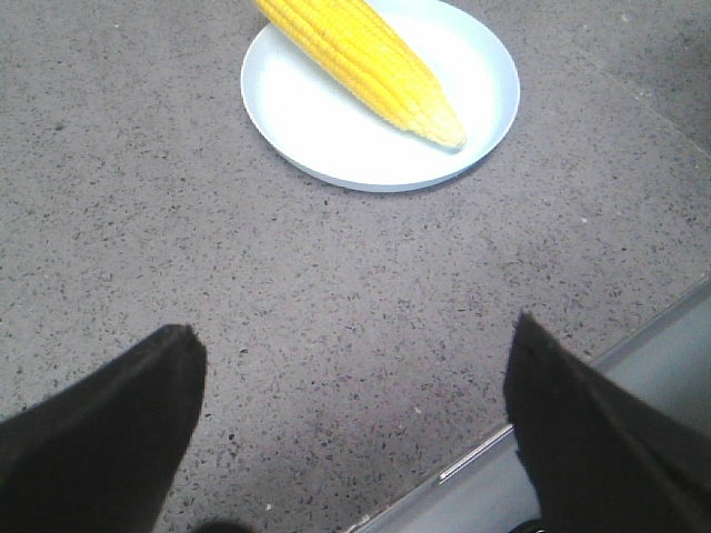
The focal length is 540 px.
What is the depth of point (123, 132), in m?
0.354
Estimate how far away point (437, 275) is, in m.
0.305
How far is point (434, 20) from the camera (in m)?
0.405
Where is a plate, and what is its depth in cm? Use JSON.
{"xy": [317, 124], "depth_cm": 35.9}
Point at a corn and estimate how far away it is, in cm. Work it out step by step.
Pixel: (344, 36)
Edge pixels: (346, 87), (394, 32)
Apparent size = √((394 - 346)² + (87 - 32)²) = 73 px
Real size ≈ 4.5 cm
Depth = focal length · real size / apparent size = 540 · 4.5 / 73 = 33.3 cm
